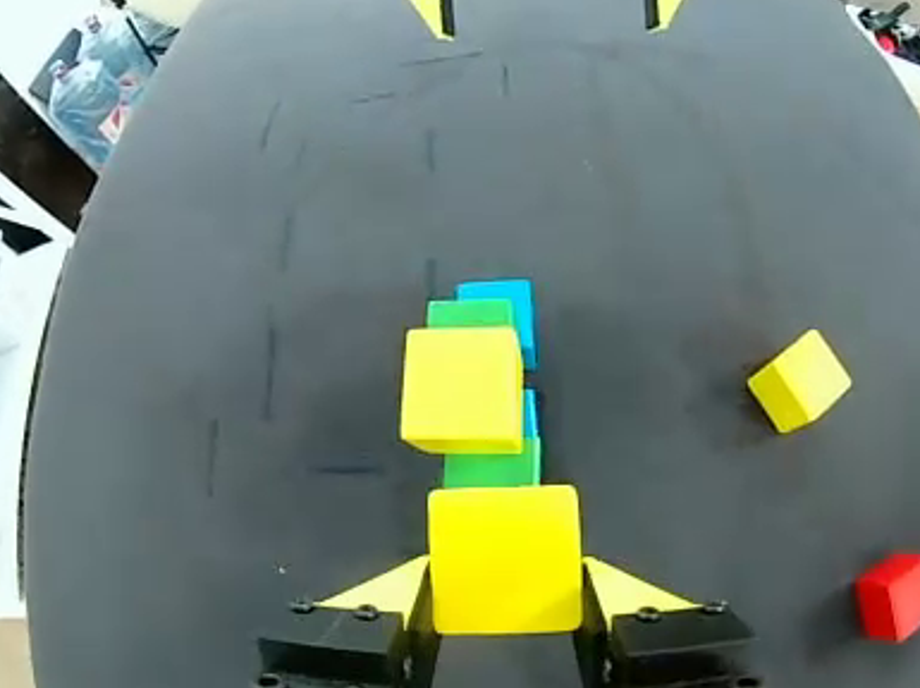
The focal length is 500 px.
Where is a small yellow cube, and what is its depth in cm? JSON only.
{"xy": [505, 560], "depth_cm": 10.7}
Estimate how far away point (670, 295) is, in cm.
23.1
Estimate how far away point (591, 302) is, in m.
0.232
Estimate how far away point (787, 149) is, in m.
0.256
